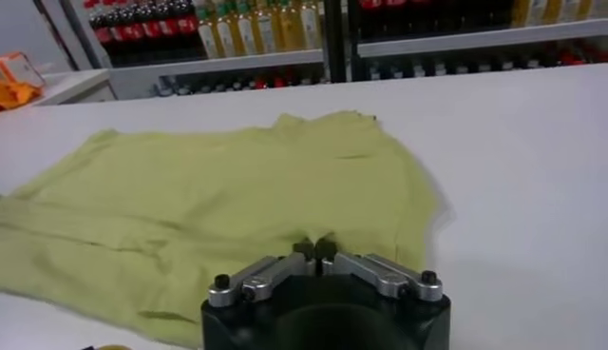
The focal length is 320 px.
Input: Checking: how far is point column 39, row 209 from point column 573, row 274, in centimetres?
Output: 53.0 centimetres
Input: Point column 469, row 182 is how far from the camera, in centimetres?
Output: 30.8 centimetres
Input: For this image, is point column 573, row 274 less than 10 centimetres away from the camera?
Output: No
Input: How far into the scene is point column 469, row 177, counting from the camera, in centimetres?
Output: 31.3 centimetres
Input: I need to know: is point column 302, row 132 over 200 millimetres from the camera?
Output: Yes
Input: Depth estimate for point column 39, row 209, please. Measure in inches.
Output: 14.7 inches
